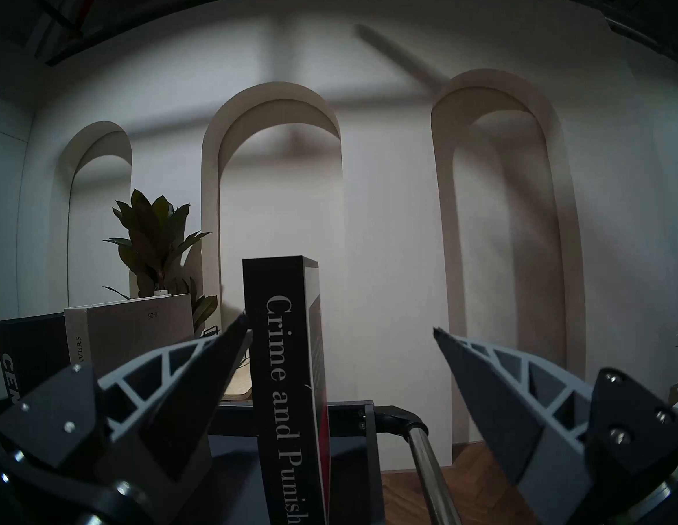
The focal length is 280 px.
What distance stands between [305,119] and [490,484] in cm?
223.5

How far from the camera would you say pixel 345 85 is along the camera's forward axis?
4.868 feet

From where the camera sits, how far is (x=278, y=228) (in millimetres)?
1666

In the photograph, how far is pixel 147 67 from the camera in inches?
62.38

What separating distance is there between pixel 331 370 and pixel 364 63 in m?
1.772

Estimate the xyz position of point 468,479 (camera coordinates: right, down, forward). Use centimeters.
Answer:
(64.0, 108.7, 123.8)

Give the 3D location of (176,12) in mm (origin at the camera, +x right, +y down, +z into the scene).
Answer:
(-1202, -1825, 1636)

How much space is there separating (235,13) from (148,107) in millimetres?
837

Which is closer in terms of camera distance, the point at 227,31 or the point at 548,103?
the point at 548,103

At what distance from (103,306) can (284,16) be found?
2.059 m

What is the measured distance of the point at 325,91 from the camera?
4.890 ft

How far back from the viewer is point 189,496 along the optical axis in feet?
0.937

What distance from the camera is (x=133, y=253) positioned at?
1276mm

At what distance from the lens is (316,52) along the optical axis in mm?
1504

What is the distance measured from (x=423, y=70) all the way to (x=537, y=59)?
2.496 feet

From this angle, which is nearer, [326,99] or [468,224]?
[326,99]

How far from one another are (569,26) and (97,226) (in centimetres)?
358.4

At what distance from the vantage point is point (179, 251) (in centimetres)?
139.0

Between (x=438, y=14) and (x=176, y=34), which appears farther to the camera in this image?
(x=176, y=34)

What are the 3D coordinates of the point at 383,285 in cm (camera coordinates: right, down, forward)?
(22.3, 11.8, 142.7)

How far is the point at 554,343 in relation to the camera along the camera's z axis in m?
1.519
